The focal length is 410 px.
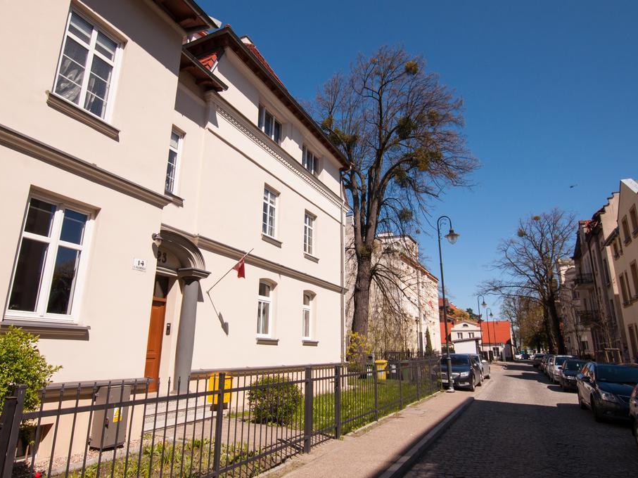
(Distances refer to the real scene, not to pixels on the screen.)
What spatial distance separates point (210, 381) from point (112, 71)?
7332 millimetres

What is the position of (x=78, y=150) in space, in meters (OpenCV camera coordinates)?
(-4.27, -1.57, 7.14)

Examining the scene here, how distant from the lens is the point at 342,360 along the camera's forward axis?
1803cm

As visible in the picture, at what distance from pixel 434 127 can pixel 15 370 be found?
20.8 m

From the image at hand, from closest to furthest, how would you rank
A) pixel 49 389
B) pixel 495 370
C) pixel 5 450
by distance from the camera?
1. pixel 5 450
2. pixel 49 389
3. pixel 495 370

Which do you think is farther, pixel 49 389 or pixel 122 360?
pixel 122 360

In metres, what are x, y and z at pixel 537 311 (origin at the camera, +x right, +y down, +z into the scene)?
(26.69, 8.80, 50.42)

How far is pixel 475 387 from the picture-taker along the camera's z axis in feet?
68.2

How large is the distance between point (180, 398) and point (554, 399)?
17.0 meters

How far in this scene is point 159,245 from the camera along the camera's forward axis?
906 centimetres

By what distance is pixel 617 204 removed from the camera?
31.4 metres

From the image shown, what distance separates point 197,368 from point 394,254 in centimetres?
1442

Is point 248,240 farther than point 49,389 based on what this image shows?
Yes

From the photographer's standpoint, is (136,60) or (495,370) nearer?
(136,60)

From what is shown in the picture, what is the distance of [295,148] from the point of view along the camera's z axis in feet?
53.9

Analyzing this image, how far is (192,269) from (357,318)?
478 inches

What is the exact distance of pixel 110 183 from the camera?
24.9 feet

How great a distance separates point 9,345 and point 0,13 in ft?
16.9

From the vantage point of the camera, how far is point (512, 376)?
31003 mm

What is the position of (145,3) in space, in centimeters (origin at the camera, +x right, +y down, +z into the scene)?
(-378, -512, 878)

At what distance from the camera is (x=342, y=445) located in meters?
7.71

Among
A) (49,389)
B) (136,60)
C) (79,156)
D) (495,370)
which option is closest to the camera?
(49,389)

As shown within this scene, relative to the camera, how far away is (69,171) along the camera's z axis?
22.8 ft
